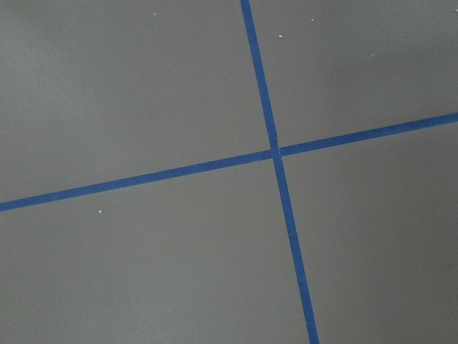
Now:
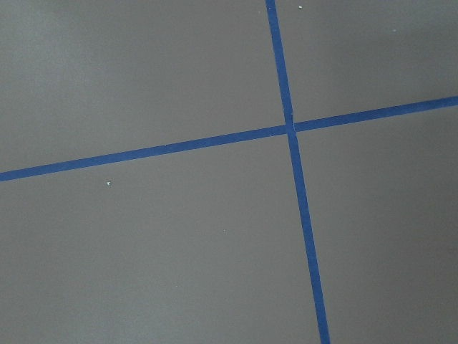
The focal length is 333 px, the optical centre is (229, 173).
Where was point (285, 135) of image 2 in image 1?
[271, 159]
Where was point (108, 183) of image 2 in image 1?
[100, 212]
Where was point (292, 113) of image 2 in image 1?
[276, 138]
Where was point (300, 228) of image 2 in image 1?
[289, 251]
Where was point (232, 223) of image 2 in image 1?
[222, 248]
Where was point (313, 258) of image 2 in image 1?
[303, 280]
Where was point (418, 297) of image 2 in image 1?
[408, 316]
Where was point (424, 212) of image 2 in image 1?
[410, 231]
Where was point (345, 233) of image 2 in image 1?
[333, 255]
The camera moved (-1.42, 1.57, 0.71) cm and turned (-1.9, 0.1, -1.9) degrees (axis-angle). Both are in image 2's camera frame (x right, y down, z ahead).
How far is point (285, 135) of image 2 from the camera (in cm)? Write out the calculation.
Same point in image 1: (271, 159)
Lens distortion: small
With the camera's turn undone = (271, 159) rotated by (1.9, -0.1, 1.9) degrees = (271, 149)
Shift in x = 271 - 285 = -14 px
Pixels from centre = 271 - 229 = 42 px
Depth = (focal length * move right - pixels from centre * move ahead) / shift = (333 * (-1.42) - 42 * 0.71) / (-14) = (-472.86 - 29.82) / (-14) = -502.68 / (-14) = 35.9 cm
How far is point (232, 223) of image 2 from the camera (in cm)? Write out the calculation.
Same point in image 1: (222, 248)
Lens distortion: small
With the camera's turn undone = (222, 248) rotated by (1.9, -0.1, 1.9) degrees = (219, 236)
Shift in x = 219 - 232 = -13 px
Pixels from centre = 219 - 229 = -10 px
Depth = (focal length * move right - pixels from centre * move ahead) / shift = (333 * (-1.42) - (-10) * 0.71) / (-13) = (-472.86 - (-7.1)) / (-13) = -465.76 / (-13) = 35.8 cm
